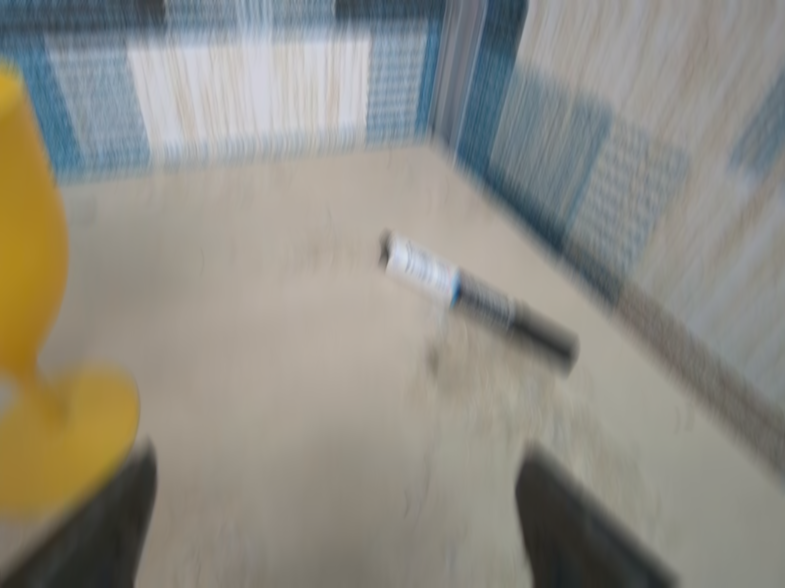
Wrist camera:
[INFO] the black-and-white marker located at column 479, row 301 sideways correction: Right 3.8 in.
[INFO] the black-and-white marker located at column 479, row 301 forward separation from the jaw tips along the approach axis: 7.0 in.
